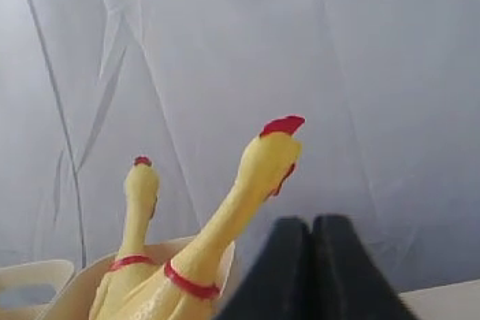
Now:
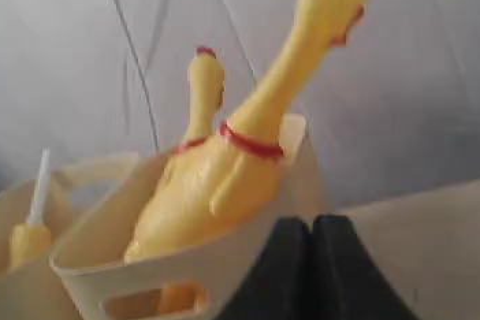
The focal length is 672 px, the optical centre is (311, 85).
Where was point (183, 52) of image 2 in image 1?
[118, 152]
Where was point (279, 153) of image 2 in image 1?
[215, 292]
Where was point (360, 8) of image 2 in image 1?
[292, 165]
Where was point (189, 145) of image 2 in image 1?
[124, 262]
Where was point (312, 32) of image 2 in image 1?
[252, 189]
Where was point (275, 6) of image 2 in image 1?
[210, 117]
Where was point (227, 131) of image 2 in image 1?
[171, 272]
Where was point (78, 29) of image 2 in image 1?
[15, 123]
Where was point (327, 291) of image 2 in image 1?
on the gripper
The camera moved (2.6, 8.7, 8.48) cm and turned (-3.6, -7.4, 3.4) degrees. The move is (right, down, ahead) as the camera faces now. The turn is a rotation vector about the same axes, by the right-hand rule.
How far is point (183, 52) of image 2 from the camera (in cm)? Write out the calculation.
Match in image 1: (118, 152)
Lens distortion: small
Corrected for the turn = (118, 152) rotated by (3.6, 7.4, -3.4) degrees = (213, 117)
Disparity in y = 117 - 52 = 65 px
Pixels from centre = 117 - 85 = 32 px
Depth = (focal length × move down - pixels from centre × move ahead) / disparity = (672 × 8.7 - 32 × 8.48) / 65 = (5846.4 - 271.36) / 65 = 5575.04 / 65 = 85.8 cm
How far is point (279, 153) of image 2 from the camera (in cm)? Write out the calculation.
Match in image 1: (215, 292)
Lens distortion: small
Corrected for the turn = (215, 292) rotated by (3.6, 7.4, -3.4) degrees = (314, 248)
Disparity in y = 248 - 153 = 95 px
Pixels from centre = 248 - 85 = 163 px
Depth = (focal length × move down - pixels from centre × move ahead) / disparity = (672 × 8.7 - 163 × 8.48) / 95 = (5846.4 - 1382.24) / 95 = 4464.16 / 95 = 47.0 cm
